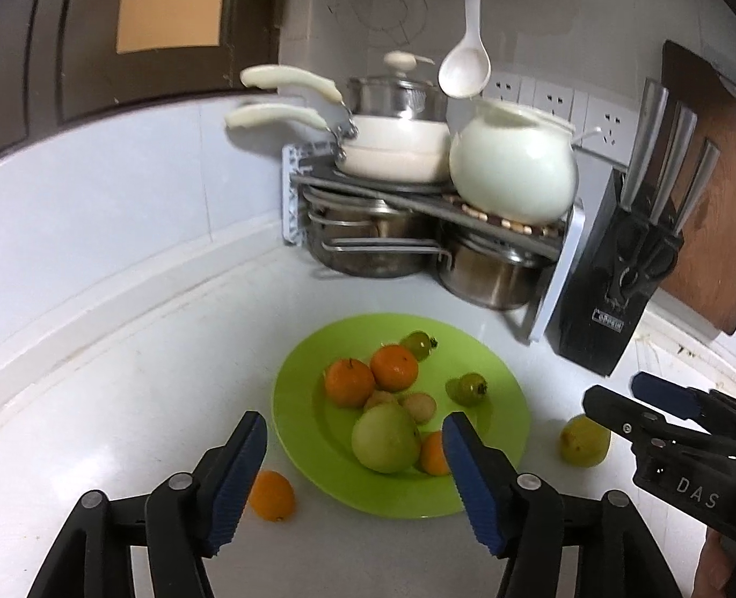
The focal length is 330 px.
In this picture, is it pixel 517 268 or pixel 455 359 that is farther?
pixel 517 268

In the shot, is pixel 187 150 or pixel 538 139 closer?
pixel 538 139

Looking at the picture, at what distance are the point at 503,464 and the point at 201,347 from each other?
322mm

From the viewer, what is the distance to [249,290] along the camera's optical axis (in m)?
0.418

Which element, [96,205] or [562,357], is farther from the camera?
[562,357]

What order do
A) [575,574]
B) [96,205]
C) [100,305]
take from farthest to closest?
[100,305] > [96,205] > [575,574]

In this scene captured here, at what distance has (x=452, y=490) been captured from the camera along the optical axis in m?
0.197

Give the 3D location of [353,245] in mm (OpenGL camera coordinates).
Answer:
(-17, 65, -392)

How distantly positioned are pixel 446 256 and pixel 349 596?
39.4 centimetres

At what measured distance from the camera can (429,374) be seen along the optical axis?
0.308 m

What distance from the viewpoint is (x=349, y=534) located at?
0.586 ft

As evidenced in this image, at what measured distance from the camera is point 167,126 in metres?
0.302

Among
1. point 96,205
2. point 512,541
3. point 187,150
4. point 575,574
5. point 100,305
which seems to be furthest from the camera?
point 187,150

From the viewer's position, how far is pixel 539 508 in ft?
0.193

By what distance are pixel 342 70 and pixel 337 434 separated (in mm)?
519

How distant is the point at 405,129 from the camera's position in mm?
376

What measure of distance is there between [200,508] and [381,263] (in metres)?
0.401

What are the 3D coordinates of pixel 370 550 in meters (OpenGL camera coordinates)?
(0.003, -0.162, -0.170)

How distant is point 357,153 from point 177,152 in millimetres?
229

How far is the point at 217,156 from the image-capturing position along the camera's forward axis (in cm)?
38.2

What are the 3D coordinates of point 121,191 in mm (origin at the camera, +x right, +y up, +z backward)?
(-279, 132, -287)

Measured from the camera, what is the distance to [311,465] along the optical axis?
0.668 feet

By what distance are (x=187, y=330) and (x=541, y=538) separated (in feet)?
1.241
